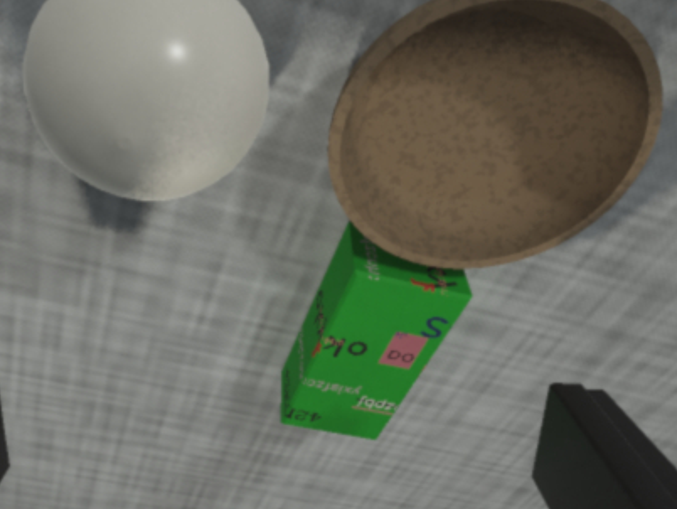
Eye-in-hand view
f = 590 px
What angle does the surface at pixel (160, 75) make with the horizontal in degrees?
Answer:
35 degrees
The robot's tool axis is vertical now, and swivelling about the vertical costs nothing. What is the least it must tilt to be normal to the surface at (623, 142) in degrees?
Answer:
76 degrees
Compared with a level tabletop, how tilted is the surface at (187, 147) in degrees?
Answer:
24 degrees
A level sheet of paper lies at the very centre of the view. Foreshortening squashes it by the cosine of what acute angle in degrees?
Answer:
42 degrees
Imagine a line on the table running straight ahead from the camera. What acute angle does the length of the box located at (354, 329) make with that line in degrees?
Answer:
23 degrees
